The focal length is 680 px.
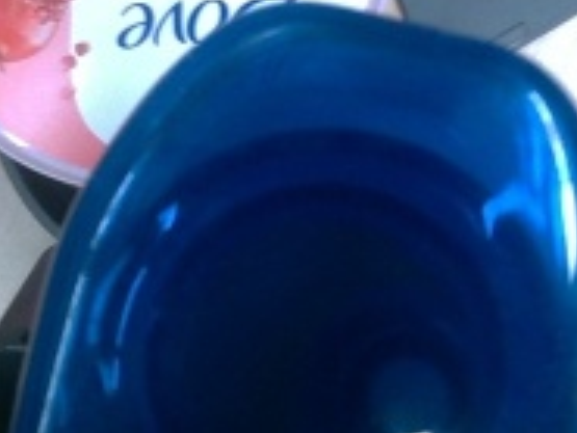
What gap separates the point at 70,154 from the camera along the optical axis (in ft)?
0.417

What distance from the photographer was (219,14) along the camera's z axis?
13.0 centimetres

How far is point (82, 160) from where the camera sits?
127mm

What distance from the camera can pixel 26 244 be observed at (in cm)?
19.8

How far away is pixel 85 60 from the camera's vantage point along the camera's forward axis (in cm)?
12.8

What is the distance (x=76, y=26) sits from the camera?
0.422 feet

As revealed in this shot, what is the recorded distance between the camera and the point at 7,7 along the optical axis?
0.422ft

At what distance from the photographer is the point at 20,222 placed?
199 millimetres

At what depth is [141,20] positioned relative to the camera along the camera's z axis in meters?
0.129
